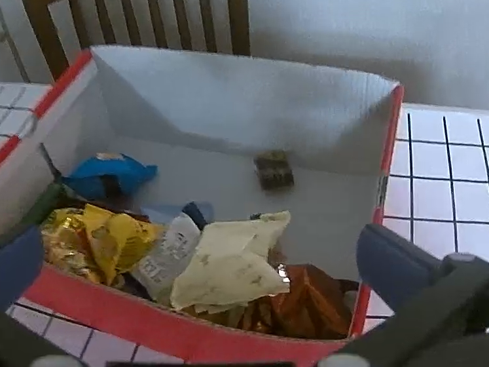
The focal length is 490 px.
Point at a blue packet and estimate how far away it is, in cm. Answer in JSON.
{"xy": [105, 175], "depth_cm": 38.5}
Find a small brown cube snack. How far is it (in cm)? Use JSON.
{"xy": [272, 166], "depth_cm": 41.9}
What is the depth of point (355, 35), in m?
1.153
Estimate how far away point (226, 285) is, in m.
0.277
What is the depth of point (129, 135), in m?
0.495
